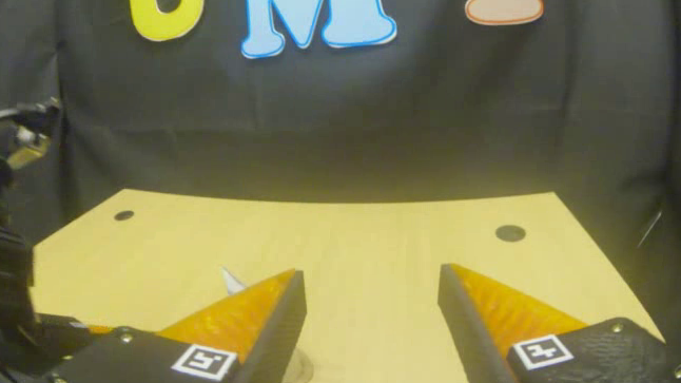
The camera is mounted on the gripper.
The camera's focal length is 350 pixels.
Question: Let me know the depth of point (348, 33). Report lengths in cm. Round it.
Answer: 56 cm

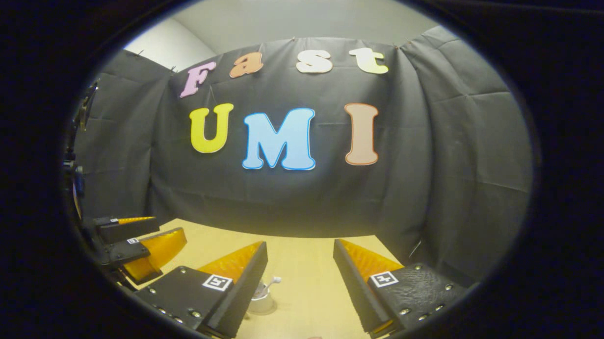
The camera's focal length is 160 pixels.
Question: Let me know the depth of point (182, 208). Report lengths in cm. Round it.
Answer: 73 cm

